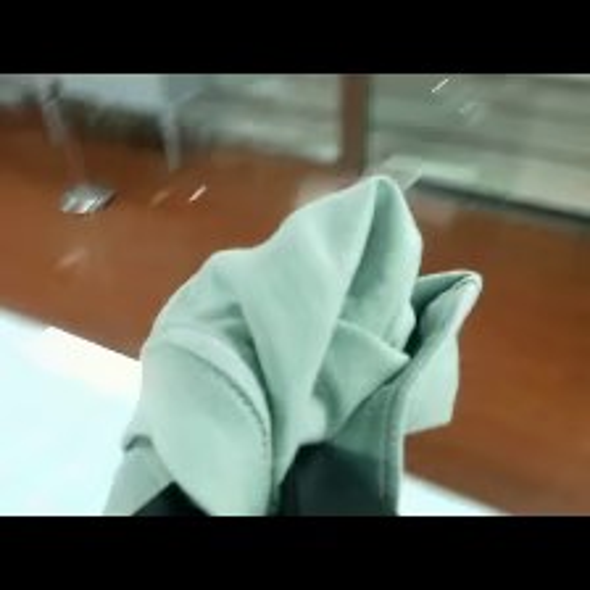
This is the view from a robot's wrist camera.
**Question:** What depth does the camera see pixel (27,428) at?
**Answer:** Roughly 34.2 in

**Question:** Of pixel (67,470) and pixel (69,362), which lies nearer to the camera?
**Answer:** Pixel (67,470)

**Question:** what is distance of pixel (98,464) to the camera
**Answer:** Roughly 32.3 in

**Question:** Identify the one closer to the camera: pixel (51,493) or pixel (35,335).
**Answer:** Pixel (51,493)

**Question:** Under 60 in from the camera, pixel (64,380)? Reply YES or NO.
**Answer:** YES

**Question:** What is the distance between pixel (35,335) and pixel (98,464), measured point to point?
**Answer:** Roughly 12.2 in

